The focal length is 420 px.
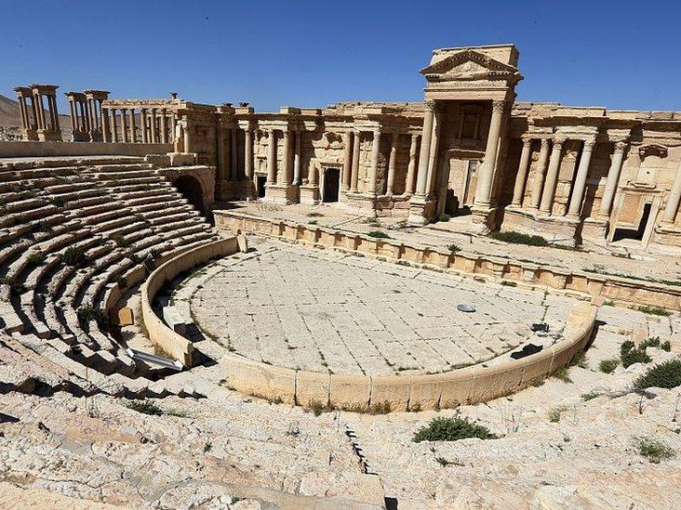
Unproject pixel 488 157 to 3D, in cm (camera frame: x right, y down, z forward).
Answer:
(710, -472, 2102)

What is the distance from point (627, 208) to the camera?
71.4 feet

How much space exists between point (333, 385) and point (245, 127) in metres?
23.5

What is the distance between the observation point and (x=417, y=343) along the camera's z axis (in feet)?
35.9

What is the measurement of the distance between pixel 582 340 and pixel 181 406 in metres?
9.69

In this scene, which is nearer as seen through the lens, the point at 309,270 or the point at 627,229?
the point at 309,270

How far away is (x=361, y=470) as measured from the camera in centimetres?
505

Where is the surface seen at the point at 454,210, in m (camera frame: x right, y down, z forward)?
(7.02, -2.78, 26.96)

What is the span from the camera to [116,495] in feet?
9.65

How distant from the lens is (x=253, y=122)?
90.9ft

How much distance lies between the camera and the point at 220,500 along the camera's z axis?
9.99 feet

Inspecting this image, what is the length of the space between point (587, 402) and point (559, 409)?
0.62 metres

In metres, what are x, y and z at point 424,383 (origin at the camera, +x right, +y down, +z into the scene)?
(1.58, 2.43, 8.17)

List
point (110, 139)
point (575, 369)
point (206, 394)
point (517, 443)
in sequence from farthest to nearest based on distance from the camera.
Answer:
point (110, 139)
point (575, 369)
point (206, 394)
point (517, 443)

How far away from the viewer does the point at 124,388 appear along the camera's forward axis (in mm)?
6582

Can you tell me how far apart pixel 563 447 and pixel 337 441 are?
3003mm

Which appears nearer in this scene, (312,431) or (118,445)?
(118,445)

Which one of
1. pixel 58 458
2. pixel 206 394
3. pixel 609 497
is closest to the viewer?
pixel 58 458

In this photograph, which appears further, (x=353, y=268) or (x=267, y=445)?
(x=353, y=268)

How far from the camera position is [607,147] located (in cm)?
2017

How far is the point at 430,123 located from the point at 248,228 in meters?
10.7

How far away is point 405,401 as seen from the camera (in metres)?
8.20

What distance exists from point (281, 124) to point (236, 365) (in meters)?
21.5
